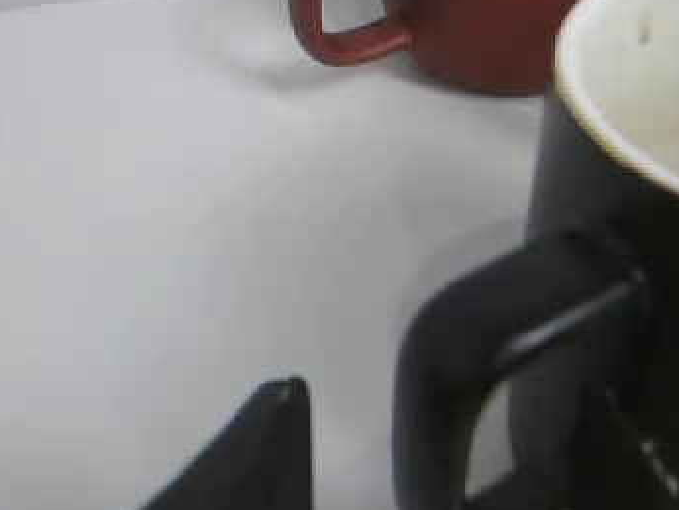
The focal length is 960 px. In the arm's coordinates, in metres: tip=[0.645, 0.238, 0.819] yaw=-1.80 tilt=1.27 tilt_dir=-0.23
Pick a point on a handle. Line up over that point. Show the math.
Handle: at (468, 410)
Going straight down, the gripper lands at: (436, 445)
Error right in the image ≈ 0.004 m
Error up in the image ≈ 0.001 m
Image right, in the arm's axes = (cos(yaw), sin(yaw)) = (cos(-1.80), sin(-1.80)) = (-0.227, -0.974)
Image up, in the arm's axes = (-sin(yaw), cos(yaw)) = (0.974, -0.227)
Move = error right · image right + error up · image up = 0.004 · (-0.227, -0.974) + 0.001 · (0.974, -0.227) = (0.000, -0.004) m
New position = tip + move = (0.645, 0.238) + (0.000, -0.004) = (0.645, 0.234) m
Distance to move = √(0.000² + (-0.004)²) = 0.004 m
Lined up before the move (within 0.02 m)? 0.004 < 0.02, so yes
